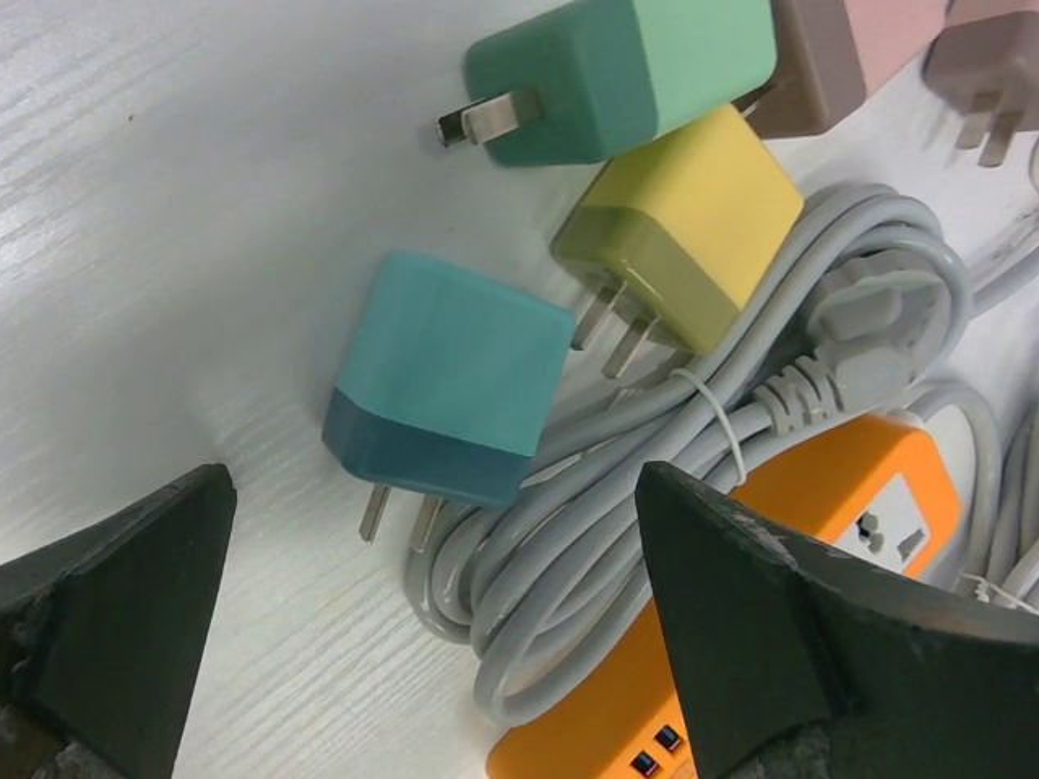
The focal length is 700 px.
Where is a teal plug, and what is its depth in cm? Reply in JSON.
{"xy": [611, 68], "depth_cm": 12.0}
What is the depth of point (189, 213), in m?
0.135
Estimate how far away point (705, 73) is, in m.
0.127
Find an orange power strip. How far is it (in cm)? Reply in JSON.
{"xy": [874, 499], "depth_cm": 19.2}
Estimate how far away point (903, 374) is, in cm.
16.8
